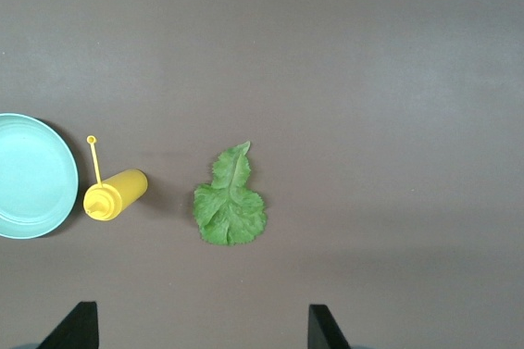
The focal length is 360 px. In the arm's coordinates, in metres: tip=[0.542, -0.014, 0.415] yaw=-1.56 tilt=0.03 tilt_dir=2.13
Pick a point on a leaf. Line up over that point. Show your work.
Leaf: at (229, 212)
Where the gripper would land: (226, 186)
Error right in the picture: about 0.004 m
Error up in the picture: about -0.043 m
Picture right, in the arm's axes = (cos(yaw), sin(yaw)) = (cos(-1.56), sin(-1.56)) = (0.011, -1.000)
Picture up, in the arm's axes = (-sin(yaw), cos(yaw)) = (1.000, 0.011)
Move = error right * picture right + error up * picture up = 0.004 * (0.011, -1.000) + (-0.043) * (1.000, 0.011) = (-0.043, -0.004) m
New position = tip + move = (0.542, -0.014) + (-0.043, -0.004) = (0.499, -0.018) m
Length of the move = sqrt((-0.043)^2 + (-0.004)^2) = 0.043 m
Lined up before the move (within 0.02 m)? 0.043 >= 0.02, so no
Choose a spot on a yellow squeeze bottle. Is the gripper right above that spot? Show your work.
Yellow squeeze bottle: at (107, 198)
Where the gripper would land: (226, 186)
Error right in the picture: about -0.140 m
Error up in the picture: about 0.006 m (measured parallel to the ground, though from here the point appears below the landing spot)
Picture right, in the arm's axes = (cos(yaw), sin(yaw)) = (cos(-1.56), sin(-1.56)) = (0.011, -1.000)
Picture up, in the arm's axes = (-sin(yaw), cos(yaw)) = (1.000, 0.011)
Move = error right * picture right + error up * picture up = -0.140 * (0.011, -1.000) + 0.006 * (1.000, 0.011) = (0.004, 0.140) m
New position = tip + move = (0.542, -0.014) + (0.004, 0.140) = (0.546, 0.126) m
Length of the move = sqrt(0.004^2 + 0.140^2) = 0.140 m
Lined up (within 0.02 m)? 0.140 >= 0.02, so no
